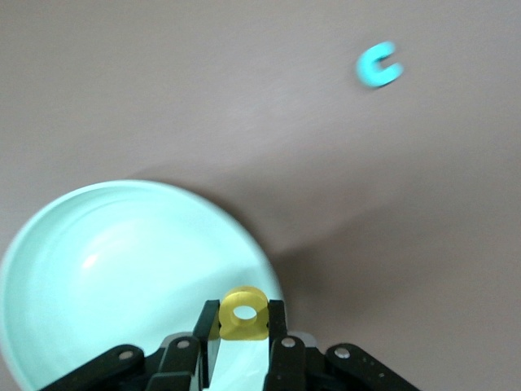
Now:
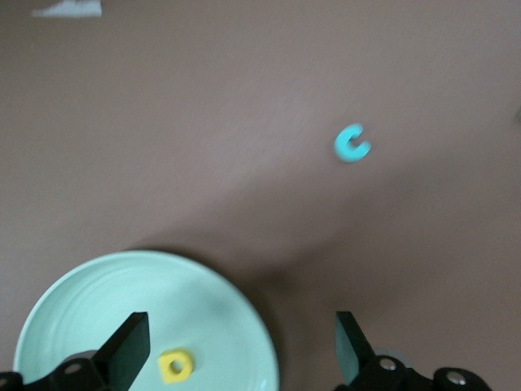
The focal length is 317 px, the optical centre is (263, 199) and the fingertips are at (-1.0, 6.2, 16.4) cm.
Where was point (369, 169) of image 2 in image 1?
[397, 98]
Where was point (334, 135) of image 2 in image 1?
[357, 55]
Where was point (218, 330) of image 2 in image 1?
[219, 277]
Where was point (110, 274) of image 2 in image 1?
[102, 206]
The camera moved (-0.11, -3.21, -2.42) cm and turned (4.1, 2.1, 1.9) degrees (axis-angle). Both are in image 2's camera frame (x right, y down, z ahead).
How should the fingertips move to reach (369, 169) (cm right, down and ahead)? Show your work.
Same point in image 1: (397, 98)
Lens distortion: small
Without the rotation = (397, 98) rotated by (-4.1, -2.1, -1.9) degrees = (378, 120)
Parallax in y = 120 − 169 = -49 px
Pixels from centre = 120 − 199 = -79 px
Depth = (focal length × move down − pixels from centre × move ahead) ÷ parallax = (317 × (-3.21) − (-79) × (-2.42)) ÷ (-49) = (-1017.57 − 191.18) ÷ (-49) = -1208.75 ÷ (-49) = 24.7 cm
Right of the camera = (x − centre x) × depth ÷ focal length = (369 − 263) × 24.7 ÷ 317 = 8.3 cm
Down from the camera = (y − centre y) × depth ÷ focal length = (169 − 199) × 24.7 ÷ 317 = -2.3 cm
From the fingertips = (right, down, depth) − fingertips = (8.3, -2.3, 24.7) − (-1.0, 6.2, 16.4) = (9.3, -8.5, 8.3) cm
Between the fingers? no
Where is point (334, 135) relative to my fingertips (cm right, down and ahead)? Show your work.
Same point in image 1: (357, 55)
Lens distortion: small
Without the rotation = (357, 55) rotated by (-4.1, -2.1, -1.9) degrees = (338, 80)
Parallax in y = 80 − 135 = -55 px
Pixels from centre = 80 − 199 = -119 px
Depth = (focal length × move down − pixels from centre × move ahead) ÷ parallax = (317 × (-3.21) − (-119) × (-2.42)) ÷ (-55) = (-1017.57 − 287.98) ÷ (-55) = -1305.55 ÷ (-55) = 23.7 cm
Right of the camera = (x − centre x) × depth ÷ focal length = (334 − 263) × 23.7 ÷ 317 = 5.3 cm
Down from the camera = (y − centre y) × depth ÷ focal length = (135 − 199) × 23.7 ÷ 317 = -4.8 cm
From the fingertips = (right, down, depth) − fingertips = (5.3, -4.8, 23.7) − (-1.0, 6.2, 16.4) = (6.3, -11.0, 7.3) cm
Between the fingers? no
